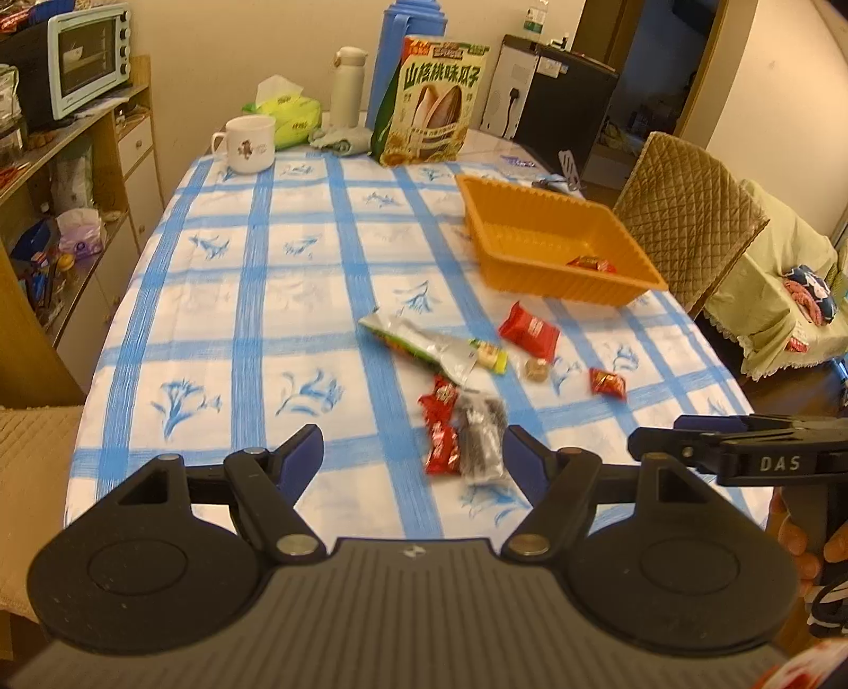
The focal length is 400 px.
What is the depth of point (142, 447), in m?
0.252
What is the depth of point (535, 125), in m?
1.054
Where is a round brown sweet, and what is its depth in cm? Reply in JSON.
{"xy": [536, 370], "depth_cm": 37.5}
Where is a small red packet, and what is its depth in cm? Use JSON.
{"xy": [608, 383], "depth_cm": 37.3}
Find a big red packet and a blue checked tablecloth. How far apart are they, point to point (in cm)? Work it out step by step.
Big red packet: pixel (529, 330), depth ≈ 39.1 cm
Blue checked tablecloth: pixel (297, 297), depth ≈ 40.0 cm
Gap in the image plane ≈ 24.2 cm
Depth gap = 40.0 - 39.1 = 0.9 cm
Total distance = √(gap in the image plane² + depth gap²) = √(24.2² + 0.9²) = 24.2 cm
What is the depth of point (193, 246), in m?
0.428
